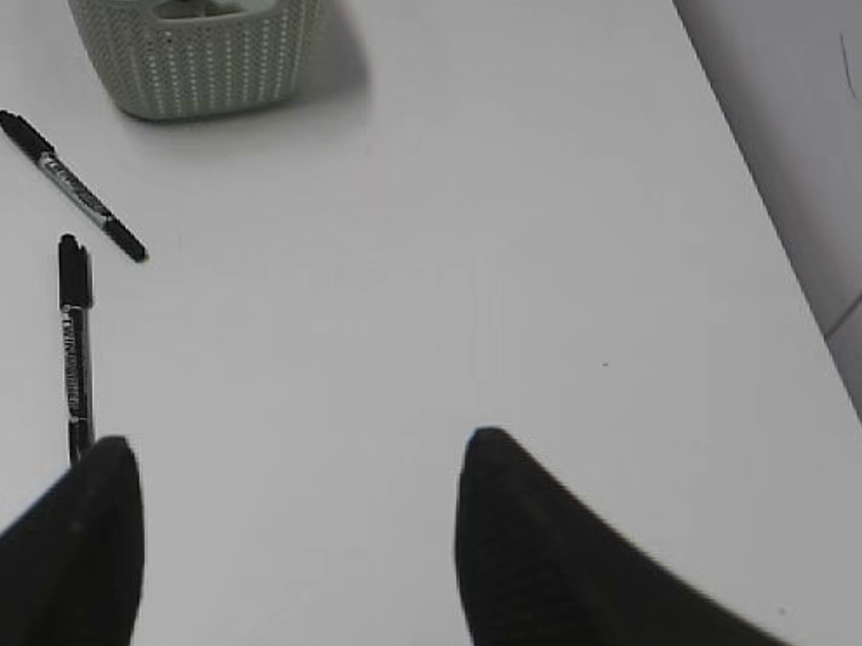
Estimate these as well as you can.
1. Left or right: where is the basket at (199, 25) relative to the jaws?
left
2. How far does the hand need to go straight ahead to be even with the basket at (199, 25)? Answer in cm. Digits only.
37.6
